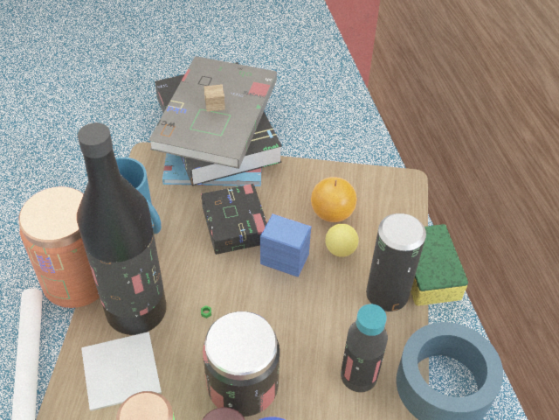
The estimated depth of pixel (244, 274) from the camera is 94.5 cm.
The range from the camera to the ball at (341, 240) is 93.5 cm.
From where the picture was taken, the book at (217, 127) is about 102.7 cm away.
